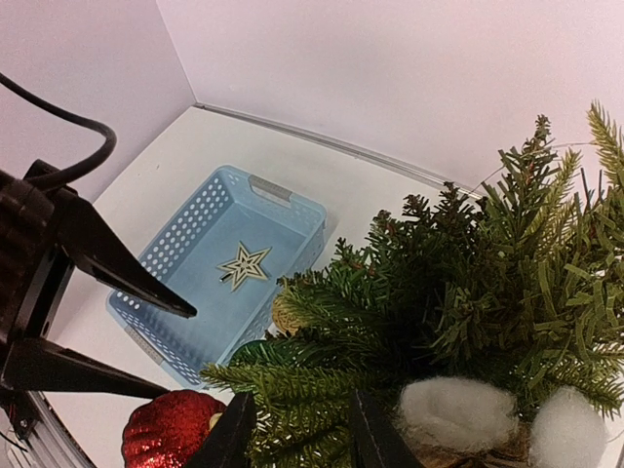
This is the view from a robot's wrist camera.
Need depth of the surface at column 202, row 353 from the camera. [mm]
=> 452 millimetres
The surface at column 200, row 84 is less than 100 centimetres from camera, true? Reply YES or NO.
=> YES
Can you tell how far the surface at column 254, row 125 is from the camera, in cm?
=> 71.3 centimetres
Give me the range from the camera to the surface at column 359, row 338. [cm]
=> 15.4 centimetres
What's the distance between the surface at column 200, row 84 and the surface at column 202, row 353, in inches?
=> 25.4 inches
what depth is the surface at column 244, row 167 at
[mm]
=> 643 millimetres
